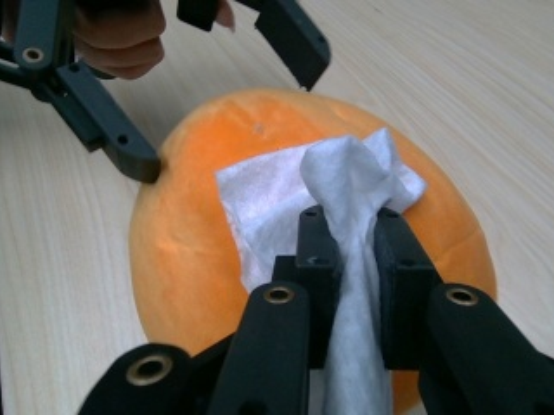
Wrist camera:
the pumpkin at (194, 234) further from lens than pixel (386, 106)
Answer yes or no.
no
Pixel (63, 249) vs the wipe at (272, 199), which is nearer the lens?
The wipe at (272, 199), I think.
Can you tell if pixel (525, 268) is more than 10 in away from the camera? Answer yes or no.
no
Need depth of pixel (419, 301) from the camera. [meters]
Depth: 0.069 m.
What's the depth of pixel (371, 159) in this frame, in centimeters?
I'd estimate 9.6 cm.
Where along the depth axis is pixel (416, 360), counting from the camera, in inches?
It's 2.8 in away.
